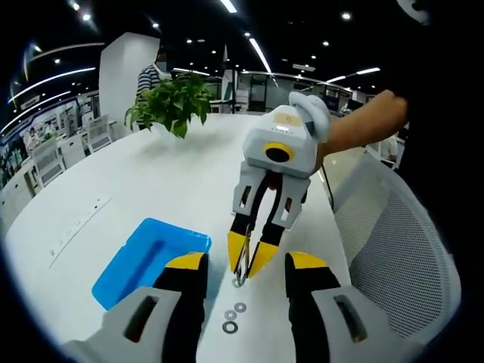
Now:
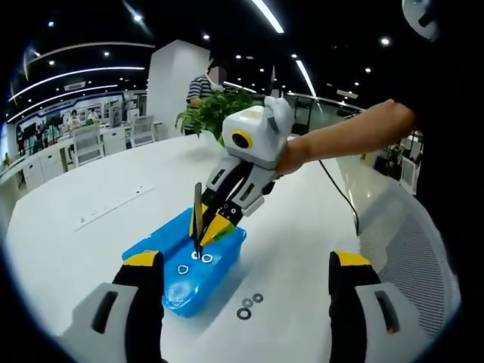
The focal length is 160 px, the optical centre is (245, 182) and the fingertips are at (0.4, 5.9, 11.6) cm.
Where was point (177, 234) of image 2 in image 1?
[146, 241]
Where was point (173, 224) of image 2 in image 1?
[140, 232]
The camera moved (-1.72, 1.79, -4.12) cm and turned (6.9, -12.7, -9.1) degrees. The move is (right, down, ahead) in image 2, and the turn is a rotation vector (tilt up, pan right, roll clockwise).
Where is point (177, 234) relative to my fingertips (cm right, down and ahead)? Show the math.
In image 1: (146, 241)
Lens distortion: too large to triangulate
Estimated depth ≈ 26.1 cm
Right of the camera ≈ -12.3 cm
Down from the camera ≈ 9.4 cm
Offset = (right, down, depth) - fingertips = (-12.3, 9.4, 26.1) - (0.4, 5.9, 11.6) = (-12.7, 3.5, 14.5) cm
Between the fingers? no
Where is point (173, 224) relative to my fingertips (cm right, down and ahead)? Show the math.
In image 1: (140, 232)
Lens distortion: too large to triangulate
Estimated depth ≈ 25.0 cm
Right of the camera ≈ -12.4 cm
Down from the camera ≈ 7.4 cm
Offset = (right, down, depth) - fingertips = (-12.4, 7.4, 25.0) - (0.4, 5.9, 11.6) = (-12.8, 1.5, 13.4) cm
Between the fingers? no
